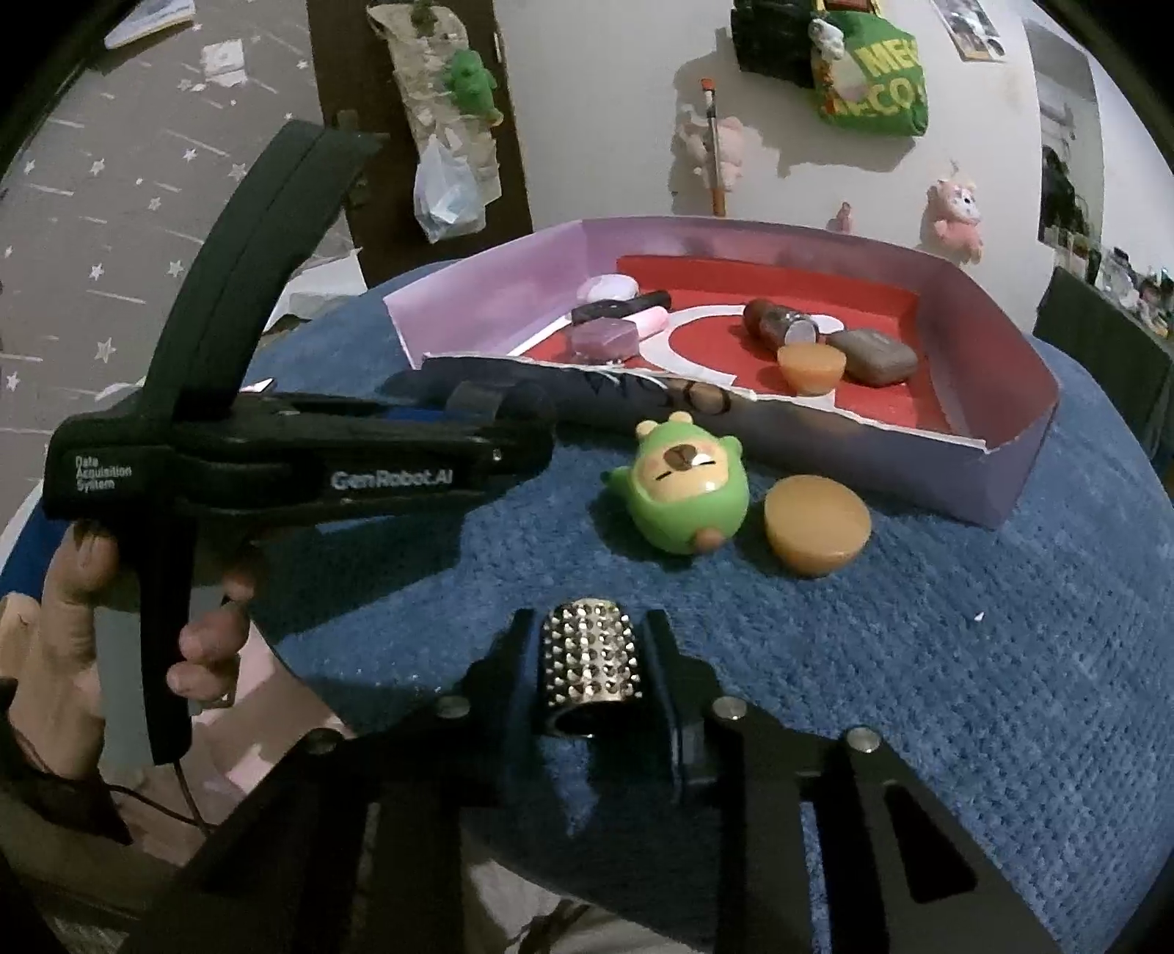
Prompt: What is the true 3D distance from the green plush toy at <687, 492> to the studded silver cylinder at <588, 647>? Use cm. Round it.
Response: 5 centimeters

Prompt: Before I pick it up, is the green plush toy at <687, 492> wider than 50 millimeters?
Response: no

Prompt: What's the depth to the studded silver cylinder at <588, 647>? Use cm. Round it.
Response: 11 centimeters

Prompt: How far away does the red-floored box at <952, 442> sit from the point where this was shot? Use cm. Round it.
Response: 11 centimeters

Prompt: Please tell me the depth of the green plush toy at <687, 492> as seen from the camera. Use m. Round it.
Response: 0.13 meters

